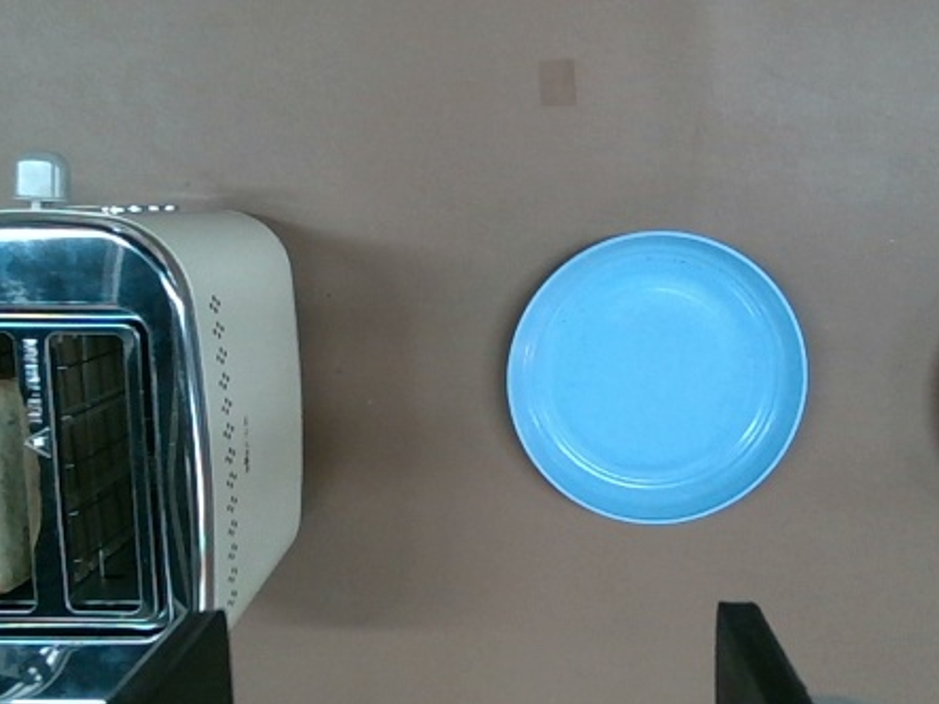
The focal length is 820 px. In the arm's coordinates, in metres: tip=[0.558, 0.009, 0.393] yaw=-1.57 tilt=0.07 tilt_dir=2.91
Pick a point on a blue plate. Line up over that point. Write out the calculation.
Blue plate: pixel (658, 353)
Spot straight below the gripper: (524, 320)
Gap right in the picture ≈ 0.089 m
Gap up in the picture ≈ -0.026 m
Picture right, in the arm's axes = (cos(yaw), sin(yaw)) = (cos(-1.57), sin(-1.57)) = (0.001, -1.000)
Picture up, in the arm's axes = (-sin(yaw), cos(yaw)) = (1.000, 0.001)
Move = gap right × picture right + gap up × picture up = 0.089 × (0.001, -1.000) + (-0.026) × (1.000, 0.001) = (-0.026, -0.089) m
Target = tip + move = (0.558, 0.009) + (-0.026, -0.089) = (0.532, -0.080) m
Length of the move = √((-0.026)² + (-0.089)²) = 0.093 m
Lined up to begin with (within 0.02 m)? 0.093 ≥ 0.02, so no
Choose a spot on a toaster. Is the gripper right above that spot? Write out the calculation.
Toaster: pixel (138, 321)
Spot straight below the gripper: (524, 320)
Gap right in the picture ≈ -0.174 m
Gap up in the picture ≈ 0.028 m
Picture right, in the arm's axes = (cos(yaw), sin(yaw)) = (cos(-1.57), sin(-1.57)) = (0.001, -1.000)
Picture up, in the arm's axes = (-sin(yaw), cos(yaw)) = (1.000, 0.001)
Move = gap right × picture right + gap up × picture up = -0.174 × (0.001, -1.000) + 0.028 × (1.000, 0.001) = (0.028, 0.174) m
Target = tip + move = (0.558, 0.009) + (0.028, 0.174) = (0.586, 0.183) m
Length of the move = √(0.028² + 0.174²) = 0.176 m
Lined up (within 0.02 m)? 0.176 ≥ 0.02, so no
